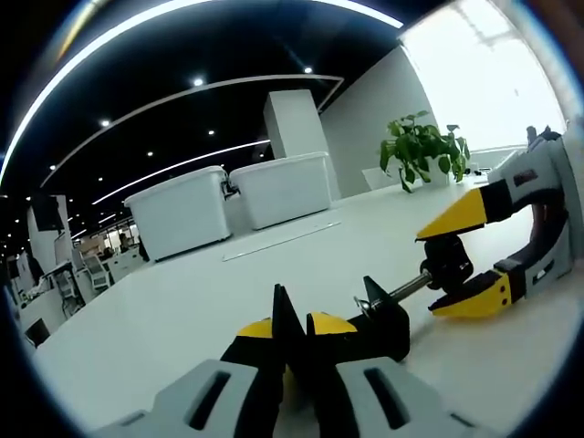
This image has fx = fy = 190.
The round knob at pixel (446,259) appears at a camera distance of 8 centimeters.
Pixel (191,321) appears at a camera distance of 16 centimeters.
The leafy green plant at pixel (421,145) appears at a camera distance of 57 centimeters.
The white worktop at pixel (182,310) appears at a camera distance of 19 centimeters.
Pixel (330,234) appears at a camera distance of 38 centimeters.
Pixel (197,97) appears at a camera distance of 224 centimeters.
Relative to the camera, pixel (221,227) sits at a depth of 67 centimeters.
